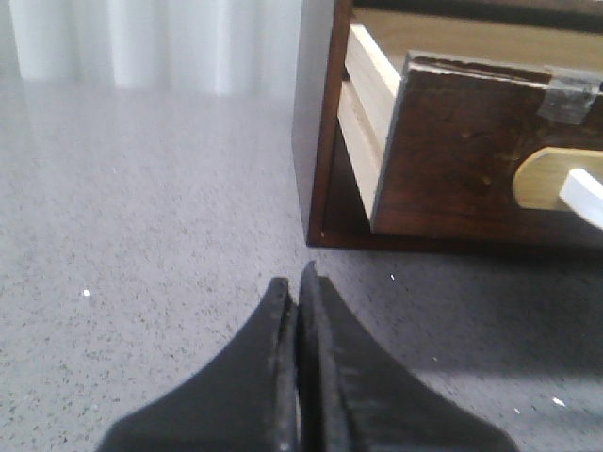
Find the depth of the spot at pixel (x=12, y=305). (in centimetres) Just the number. 30.5
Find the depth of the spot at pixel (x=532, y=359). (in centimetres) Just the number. 30.4
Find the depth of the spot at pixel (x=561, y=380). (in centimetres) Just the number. 28.9
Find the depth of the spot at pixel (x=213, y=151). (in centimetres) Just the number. 57.3
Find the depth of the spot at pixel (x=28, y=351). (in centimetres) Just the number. 27.3
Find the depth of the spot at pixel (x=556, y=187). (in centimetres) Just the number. 19.6
